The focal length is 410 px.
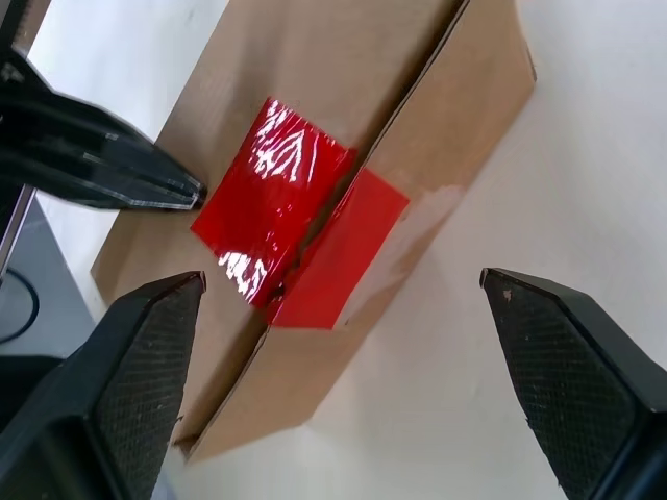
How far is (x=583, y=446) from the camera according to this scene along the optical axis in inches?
2.60

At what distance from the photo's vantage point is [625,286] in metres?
0.110

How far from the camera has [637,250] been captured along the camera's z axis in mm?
110

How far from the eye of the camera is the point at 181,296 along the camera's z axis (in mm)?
86

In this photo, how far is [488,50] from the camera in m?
0.103

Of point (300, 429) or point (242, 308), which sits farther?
point (300, 429)

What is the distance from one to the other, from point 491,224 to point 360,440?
9.1 centimetres

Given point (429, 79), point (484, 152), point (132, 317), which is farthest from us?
point (484, 152)

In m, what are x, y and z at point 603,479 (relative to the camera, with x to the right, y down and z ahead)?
(0.042, 0.035, 0.061)

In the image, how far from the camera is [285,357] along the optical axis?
0.121 metres

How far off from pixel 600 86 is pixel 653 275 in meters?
0.059

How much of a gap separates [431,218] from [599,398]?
0.081 m

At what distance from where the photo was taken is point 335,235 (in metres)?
0.105

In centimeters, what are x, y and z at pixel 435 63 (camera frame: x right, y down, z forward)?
(2.5, -4.3, 9.5)

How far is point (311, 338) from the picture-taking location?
12.5cm

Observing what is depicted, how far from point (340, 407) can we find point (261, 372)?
0.057m

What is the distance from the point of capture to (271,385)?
12.6 centimetres

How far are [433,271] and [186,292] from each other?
0.088m

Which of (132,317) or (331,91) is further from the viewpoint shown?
(331,91)

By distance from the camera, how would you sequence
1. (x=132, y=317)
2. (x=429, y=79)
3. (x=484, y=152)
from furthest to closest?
(x=484, y=152) > (x=429, y=79) > (x=132, y=317)

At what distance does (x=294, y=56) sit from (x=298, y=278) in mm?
62

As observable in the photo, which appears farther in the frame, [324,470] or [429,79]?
[324,470]

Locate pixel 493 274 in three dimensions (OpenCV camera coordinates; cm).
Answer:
(3.9, 0.6, 9.7)
